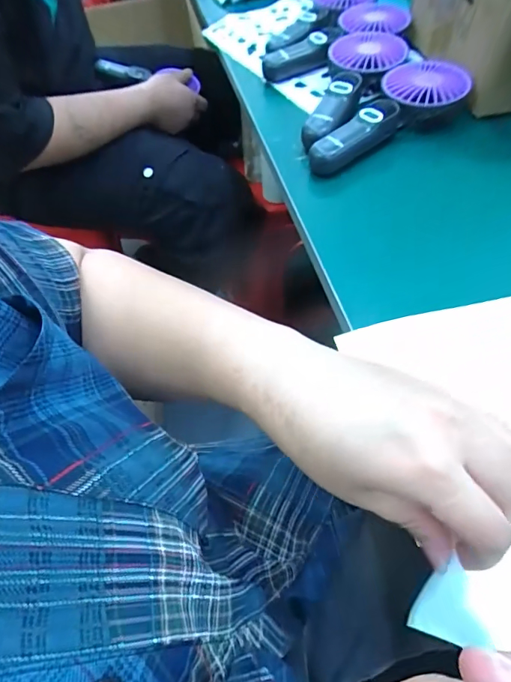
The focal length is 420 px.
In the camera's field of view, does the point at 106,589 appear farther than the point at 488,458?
No

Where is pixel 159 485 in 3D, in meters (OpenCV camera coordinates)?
(-0.044, 0.066, 0.193)

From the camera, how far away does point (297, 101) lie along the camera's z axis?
19.52 inches

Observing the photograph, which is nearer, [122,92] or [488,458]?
[488,458]

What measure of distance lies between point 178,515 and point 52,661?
0.073 metres

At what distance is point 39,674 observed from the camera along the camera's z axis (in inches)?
5.12

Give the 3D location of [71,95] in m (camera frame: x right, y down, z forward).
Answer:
(-0.283, -0.378, 0.649)

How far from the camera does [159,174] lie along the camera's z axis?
26.97 inches

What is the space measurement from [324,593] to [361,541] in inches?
2.07

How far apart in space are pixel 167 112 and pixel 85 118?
0.149 m

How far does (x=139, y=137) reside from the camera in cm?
67.9

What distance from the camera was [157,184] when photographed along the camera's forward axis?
68.7cm

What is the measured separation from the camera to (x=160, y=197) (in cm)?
68.6

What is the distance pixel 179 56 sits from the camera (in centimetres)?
86.3

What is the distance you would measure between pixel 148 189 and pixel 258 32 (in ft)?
0.888

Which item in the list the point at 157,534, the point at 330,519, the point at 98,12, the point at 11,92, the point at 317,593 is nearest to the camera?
the point at 157,534

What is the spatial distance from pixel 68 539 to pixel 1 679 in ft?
0.129

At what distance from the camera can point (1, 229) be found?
24.3cm

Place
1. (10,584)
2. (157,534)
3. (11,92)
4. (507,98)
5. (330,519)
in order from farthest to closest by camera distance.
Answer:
(11,92), (507,98), (330,519), (157,534), (10,584)

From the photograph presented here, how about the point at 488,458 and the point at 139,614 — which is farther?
the point at 488,458

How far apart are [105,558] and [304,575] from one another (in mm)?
210

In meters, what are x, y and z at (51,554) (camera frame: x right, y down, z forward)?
(-0.069, 0.072, 0.142)

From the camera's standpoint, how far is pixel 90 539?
0.508ft
